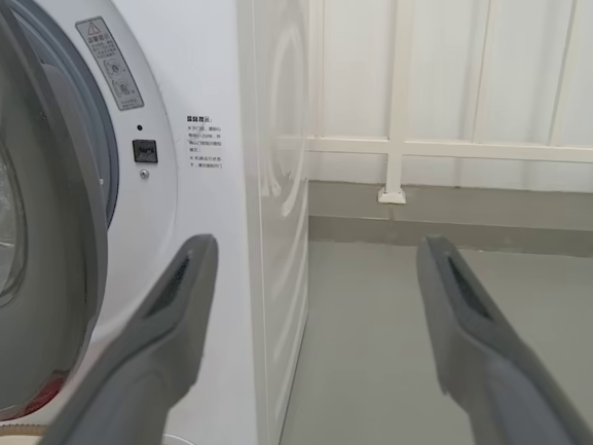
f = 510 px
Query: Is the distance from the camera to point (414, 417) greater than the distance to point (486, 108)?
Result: Nope.
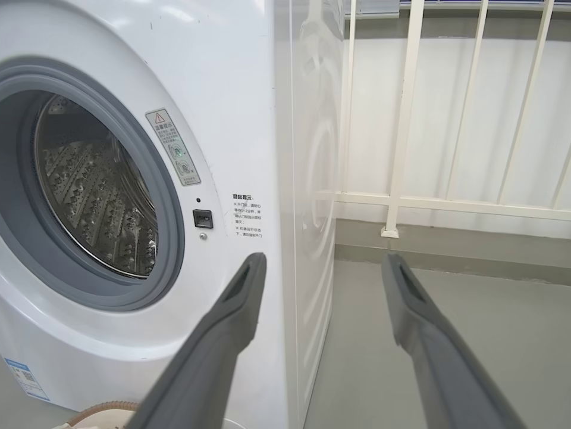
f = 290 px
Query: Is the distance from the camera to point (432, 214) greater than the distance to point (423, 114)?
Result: Yep.
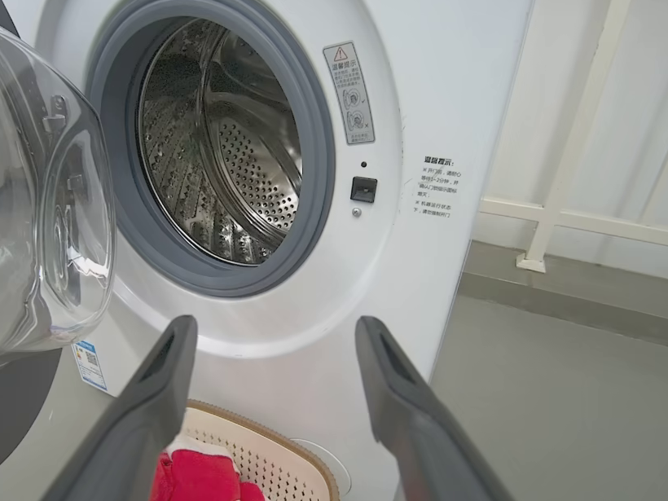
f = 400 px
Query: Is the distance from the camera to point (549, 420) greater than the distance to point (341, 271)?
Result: Yep.
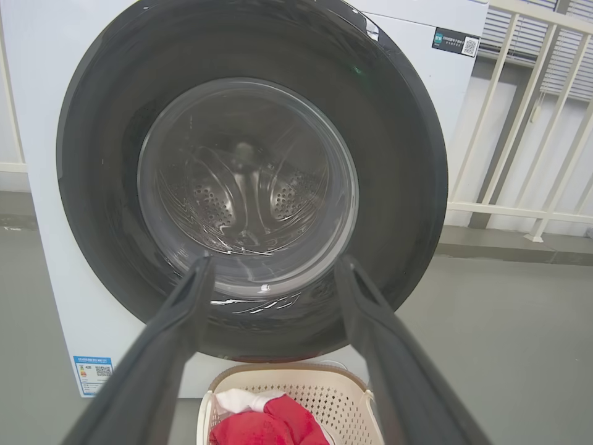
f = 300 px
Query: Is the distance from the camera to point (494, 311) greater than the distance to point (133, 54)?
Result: Yep.
